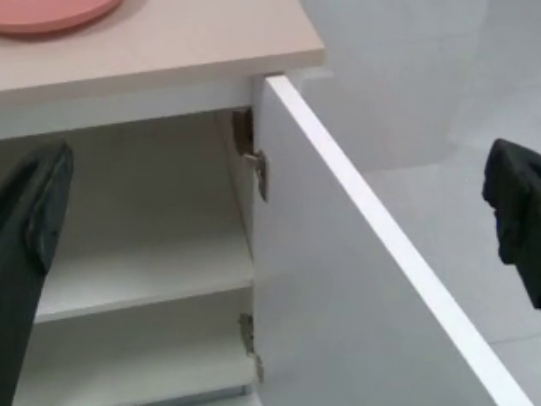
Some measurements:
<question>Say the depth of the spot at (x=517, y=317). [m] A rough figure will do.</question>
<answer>Estimated at 1.15 meters.</answer>
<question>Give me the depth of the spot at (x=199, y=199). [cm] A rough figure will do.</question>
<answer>Close to 81 centimeters.</answer>
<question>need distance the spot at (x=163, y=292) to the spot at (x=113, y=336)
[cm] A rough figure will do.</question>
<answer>I'd say 29 centimeters.</answer>
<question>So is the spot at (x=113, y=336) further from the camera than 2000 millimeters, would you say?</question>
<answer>No</answer>
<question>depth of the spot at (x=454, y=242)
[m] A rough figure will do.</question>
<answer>I'd say 1.25 meters.</answer>
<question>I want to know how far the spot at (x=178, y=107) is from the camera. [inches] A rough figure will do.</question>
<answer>The depth is 19 inches.</answer>
